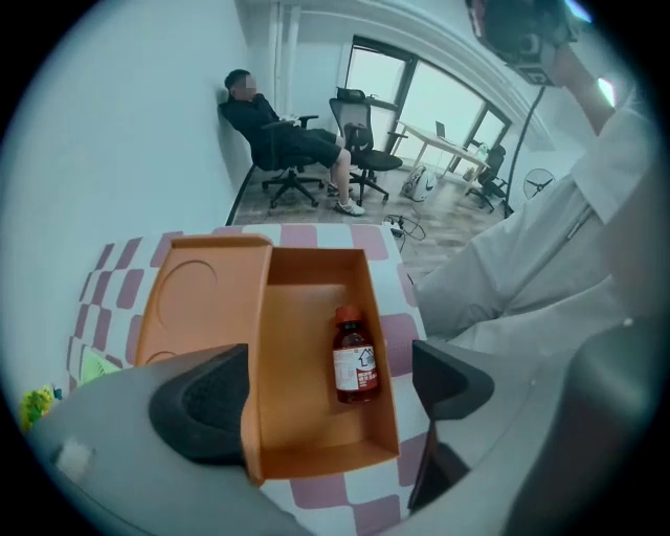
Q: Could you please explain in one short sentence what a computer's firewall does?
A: A firewall monitors network traffic and blocks connections that its rules do not allow.
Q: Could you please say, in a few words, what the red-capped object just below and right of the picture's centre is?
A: A small dark brown bottle
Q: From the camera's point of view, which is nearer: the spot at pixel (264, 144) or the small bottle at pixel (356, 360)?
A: the small bottle at pixel (356, 360)
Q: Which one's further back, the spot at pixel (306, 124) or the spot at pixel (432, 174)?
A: the spot at pixel (432, 174)
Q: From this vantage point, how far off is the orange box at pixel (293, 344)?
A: 0.21 meters
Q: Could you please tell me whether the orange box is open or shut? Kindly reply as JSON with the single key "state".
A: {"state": "open"}
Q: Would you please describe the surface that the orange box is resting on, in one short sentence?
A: It is resting on a surface with a pink and white checked pattern.
